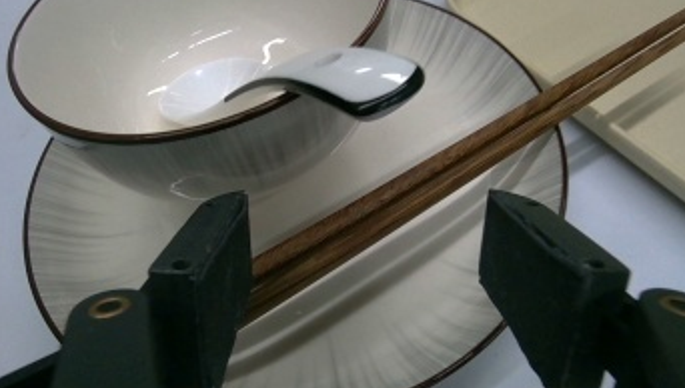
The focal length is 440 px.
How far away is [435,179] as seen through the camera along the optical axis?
0.426ft

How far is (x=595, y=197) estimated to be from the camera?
0.163 metres

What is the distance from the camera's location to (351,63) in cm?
8.5

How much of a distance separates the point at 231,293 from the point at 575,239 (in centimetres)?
6.1

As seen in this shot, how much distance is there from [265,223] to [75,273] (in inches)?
2.59

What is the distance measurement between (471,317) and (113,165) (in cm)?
10.4

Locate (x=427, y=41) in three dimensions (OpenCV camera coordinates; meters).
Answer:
(0.036, -0.066, 0.188)

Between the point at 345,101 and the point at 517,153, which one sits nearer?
the point at 345,101

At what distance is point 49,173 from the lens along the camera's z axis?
6.03 inches

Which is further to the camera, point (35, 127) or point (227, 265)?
point (35, 127)

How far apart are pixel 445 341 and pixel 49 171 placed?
0.485 ft

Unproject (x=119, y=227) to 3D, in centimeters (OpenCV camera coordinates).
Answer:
(-8.5, 1.3, 16.2)

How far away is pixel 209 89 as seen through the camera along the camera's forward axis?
16.9 centimetres

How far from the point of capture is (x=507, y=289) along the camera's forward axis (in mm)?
87

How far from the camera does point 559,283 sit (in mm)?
71

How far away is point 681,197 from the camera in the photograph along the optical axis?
6.08 inches

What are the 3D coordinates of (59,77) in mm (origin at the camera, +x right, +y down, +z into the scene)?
(-88, -36, 130)

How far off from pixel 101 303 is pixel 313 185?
4.36 inches

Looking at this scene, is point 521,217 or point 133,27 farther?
point 133,27

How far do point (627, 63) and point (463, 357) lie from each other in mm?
122

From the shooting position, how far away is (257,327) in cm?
14.0

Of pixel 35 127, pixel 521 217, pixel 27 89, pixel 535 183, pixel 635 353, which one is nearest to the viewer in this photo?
pixel 635 353

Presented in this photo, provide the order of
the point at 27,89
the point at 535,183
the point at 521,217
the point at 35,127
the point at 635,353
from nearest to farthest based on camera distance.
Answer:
the point at 635,353
the point at 521,217
the point at 27,89
the point at 535,183
the point at 35,127
